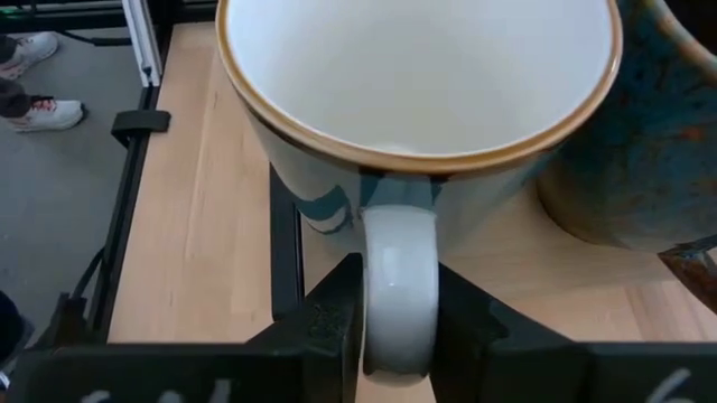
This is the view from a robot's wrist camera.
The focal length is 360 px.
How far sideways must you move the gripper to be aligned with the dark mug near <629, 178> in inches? 3.2 inches right, roughly.
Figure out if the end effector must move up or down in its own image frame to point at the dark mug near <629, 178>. Nudge it up.
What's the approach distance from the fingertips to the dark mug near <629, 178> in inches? 0.8 inches more.
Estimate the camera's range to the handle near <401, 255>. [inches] Looks like 3.1 inches.
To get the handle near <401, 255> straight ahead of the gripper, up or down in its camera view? Up, in the image.
